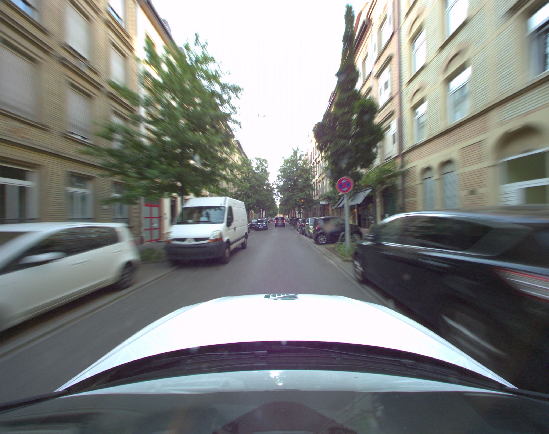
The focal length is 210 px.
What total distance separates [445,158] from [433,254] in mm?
7933

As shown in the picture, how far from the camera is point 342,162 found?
314 inches

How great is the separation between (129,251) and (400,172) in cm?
1197

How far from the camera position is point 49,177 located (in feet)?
24.5

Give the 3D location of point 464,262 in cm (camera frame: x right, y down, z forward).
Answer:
(184, 45, 203)

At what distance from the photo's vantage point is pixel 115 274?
4361 mm

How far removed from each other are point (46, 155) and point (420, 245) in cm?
1148

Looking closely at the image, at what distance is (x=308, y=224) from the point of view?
51.7 feet

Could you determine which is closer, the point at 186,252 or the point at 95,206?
the point at 186,252

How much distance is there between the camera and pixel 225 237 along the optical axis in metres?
6.98

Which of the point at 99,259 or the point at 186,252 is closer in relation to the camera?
the point at 99,259

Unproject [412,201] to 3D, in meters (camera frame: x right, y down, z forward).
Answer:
(6.70, -0.73, 10.23)

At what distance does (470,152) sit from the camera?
7.11 meters

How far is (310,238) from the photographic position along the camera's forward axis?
15391 mm

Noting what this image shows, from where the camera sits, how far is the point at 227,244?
700cm

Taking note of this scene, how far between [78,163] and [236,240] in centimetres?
724

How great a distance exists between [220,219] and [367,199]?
39.9 feet

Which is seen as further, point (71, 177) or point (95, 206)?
point (95, 206)

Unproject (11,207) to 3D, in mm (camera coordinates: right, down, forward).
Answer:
(-10208, -320, 7873)

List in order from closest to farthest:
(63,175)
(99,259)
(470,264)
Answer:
(470,264), (99,259), (63,175)

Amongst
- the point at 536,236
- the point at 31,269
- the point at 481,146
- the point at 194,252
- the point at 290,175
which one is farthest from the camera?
the point at 290,175

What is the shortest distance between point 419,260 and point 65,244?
18.3 feet

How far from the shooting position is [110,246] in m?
4.31
